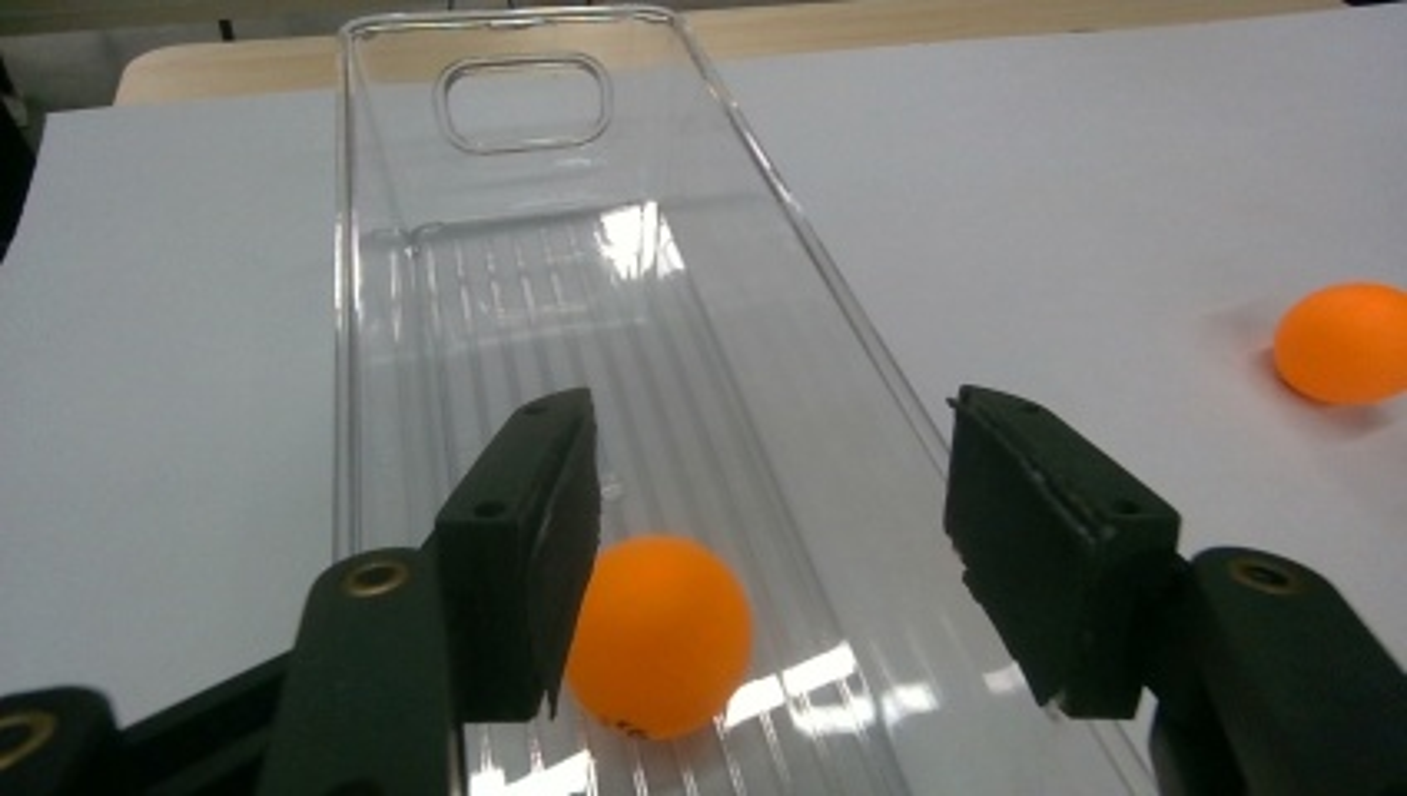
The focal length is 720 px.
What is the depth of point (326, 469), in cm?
20.3
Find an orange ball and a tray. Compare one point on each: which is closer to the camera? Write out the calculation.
Orange ball: at (662, 645), depth ≈ 14.8 cm
Tray: at (579, 247), depth ≈ 26.4 cm
Comparison: 14.8 < 26.4
Closer: orange ball
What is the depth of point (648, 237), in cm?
27.0
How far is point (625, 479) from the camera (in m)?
0.20
